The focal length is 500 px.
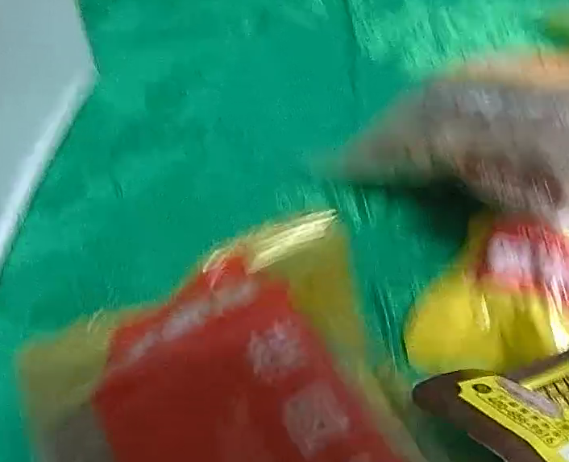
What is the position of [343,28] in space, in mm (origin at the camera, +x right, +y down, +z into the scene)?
(30, -116, 263)

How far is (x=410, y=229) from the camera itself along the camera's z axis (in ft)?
0.51

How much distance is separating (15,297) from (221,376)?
12.1cm

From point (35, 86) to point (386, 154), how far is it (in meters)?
0.15

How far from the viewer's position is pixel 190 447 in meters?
0.06

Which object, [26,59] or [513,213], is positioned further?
[26,59]

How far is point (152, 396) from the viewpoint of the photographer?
7.1 cm

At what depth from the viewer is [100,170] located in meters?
0.20

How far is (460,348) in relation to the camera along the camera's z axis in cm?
11.9

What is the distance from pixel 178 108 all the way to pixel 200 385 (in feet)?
0.57

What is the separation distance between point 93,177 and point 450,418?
16.5 cm

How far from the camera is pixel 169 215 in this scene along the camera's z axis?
171 millimetres

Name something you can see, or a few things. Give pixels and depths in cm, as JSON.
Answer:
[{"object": "red label", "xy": [259, 455], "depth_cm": 6.1}, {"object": "green cloth", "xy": [218, 109], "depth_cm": 21.5}]

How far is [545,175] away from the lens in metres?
0.12

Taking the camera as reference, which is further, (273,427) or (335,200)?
(335,200)

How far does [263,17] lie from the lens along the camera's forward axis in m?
0.28

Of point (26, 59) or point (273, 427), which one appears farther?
point (26, 59)

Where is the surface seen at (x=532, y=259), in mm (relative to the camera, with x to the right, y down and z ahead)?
(63, 5, 117)
